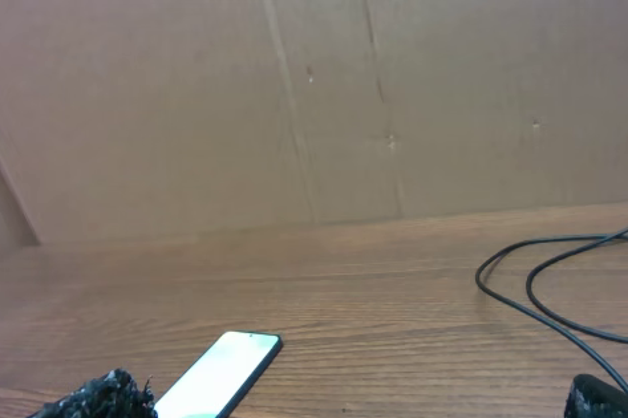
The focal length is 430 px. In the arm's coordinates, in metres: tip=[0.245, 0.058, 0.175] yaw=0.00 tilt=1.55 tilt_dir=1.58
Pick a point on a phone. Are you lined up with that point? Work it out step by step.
Phone: pixel (205, 396)
Spot straight below the gripper: below the picture
Offset right in the picture ≈ -0.175 m
Offset up in the picture ≈ 0.205 m
Picture right, in the arm's axes = (cos(yaw), sin(yaw)) = (cos(0.00), sin(0.00)) = (1.000, 0.000)
Picture up, in the arm's axes = (-sin(yaw), cos(yaw)) = (0.000, 1.000)
Move = offset right × picture right + offset up × picture up = -0.175 × (1.000, 0.000) + 0.205 × (0.000, 1.000) = (-0.175, 0.205) m
New position = tip + move = (0.245, 0.058) + (-0.175, 0.205) = (0.070, 0.263) m
Length of the move = √((-0.175)² + 0.205²) = 0.270 m
Lined up (within 0.02 m)? 0.270 ≥ 0.02, so no
